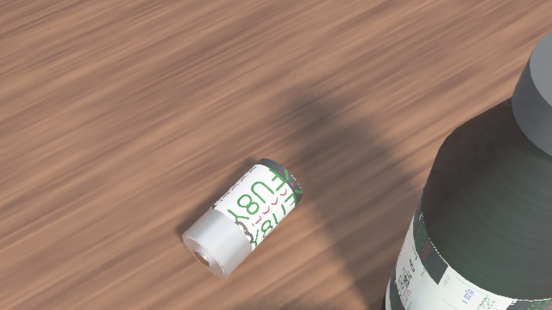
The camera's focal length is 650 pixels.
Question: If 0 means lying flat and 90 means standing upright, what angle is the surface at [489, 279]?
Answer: Approximately 90°

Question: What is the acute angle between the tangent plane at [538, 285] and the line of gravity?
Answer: Approximately 0°

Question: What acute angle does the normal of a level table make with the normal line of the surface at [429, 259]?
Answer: Approximately 90°

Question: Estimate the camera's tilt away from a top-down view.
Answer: Approximately 33°

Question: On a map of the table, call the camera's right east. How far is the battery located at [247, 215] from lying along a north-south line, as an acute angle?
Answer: Approximately 41°

